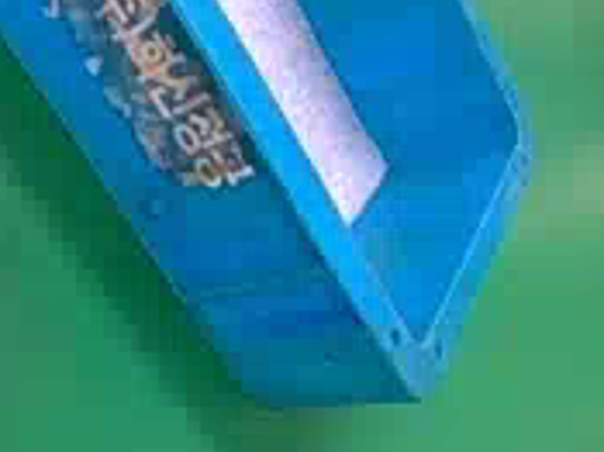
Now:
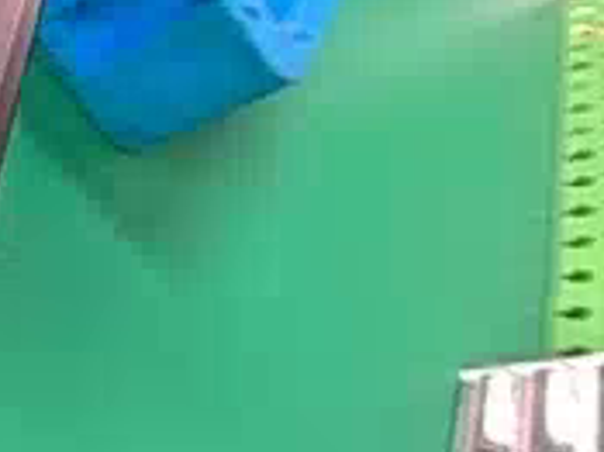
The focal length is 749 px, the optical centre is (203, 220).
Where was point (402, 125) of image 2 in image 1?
[521, 355]
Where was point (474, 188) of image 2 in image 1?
[590, 418]
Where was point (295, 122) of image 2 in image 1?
hidden
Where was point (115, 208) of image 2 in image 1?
out of view
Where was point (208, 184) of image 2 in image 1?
[325, 432]
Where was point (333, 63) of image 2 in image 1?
hidden
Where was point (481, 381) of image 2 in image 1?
out of view
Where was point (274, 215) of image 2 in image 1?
out of view
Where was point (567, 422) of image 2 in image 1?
out of view
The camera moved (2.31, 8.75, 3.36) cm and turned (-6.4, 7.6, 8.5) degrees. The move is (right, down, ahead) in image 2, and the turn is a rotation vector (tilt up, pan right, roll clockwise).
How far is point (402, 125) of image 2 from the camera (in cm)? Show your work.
Match in image 1: (521, 355)
Lens distortion: small
Corrected for the turn = (521, 355) rotated by (6.4, -7.6, -8.5) degrees = (416, 228)
Disparity in y = 228 − 125 = 103 px
Pixels from centre = 228 − 220 = 8 px
Depth = (focal length × move down − pixels from centre × move ahead) / disparity = (749 × 8.75 − 8 × 3.36) / 103 = (6553.75 − 26.88) / 103 = 6526.87 / 103 = 63.4 cm
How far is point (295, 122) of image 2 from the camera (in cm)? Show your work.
Match in image 1: hidden, so can't triangulate
Depth by eye ≈ 50.4 cm
